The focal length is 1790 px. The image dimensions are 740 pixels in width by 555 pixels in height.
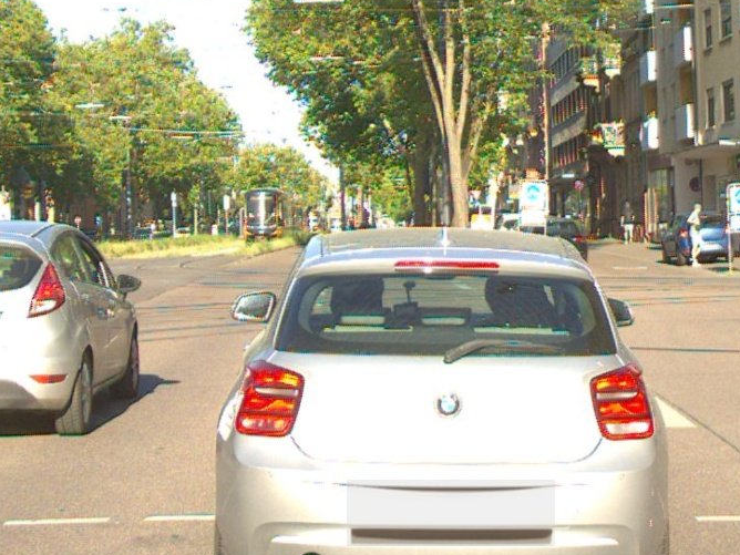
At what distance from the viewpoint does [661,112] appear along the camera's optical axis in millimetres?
75208

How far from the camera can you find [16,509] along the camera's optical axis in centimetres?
947

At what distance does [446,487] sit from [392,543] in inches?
12.0

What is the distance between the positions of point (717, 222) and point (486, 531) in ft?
159

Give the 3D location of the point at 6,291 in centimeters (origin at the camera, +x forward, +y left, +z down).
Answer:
(1171, 234, 8)

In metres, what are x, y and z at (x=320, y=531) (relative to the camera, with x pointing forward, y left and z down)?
(6.13, 0.16, 0.82)

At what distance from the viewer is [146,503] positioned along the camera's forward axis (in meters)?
9.41

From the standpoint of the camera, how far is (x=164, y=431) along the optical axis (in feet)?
41.2

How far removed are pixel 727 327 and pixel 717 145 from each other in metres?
35.9

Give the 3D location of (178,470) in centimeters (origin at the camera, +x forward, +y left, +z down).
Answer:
(1065, 111, 108)

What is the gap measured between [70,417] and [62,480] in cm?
173

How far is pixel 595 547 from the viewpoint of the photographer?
6.13 meters

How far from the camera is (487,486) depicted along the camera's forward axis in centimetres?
648

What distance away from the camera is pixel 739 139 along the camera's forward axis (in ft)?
180

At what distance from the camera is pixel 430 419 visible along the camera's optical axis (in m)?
6.63

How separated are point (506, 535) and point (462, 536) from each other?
243 mm

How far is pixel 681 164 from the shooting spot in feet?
239
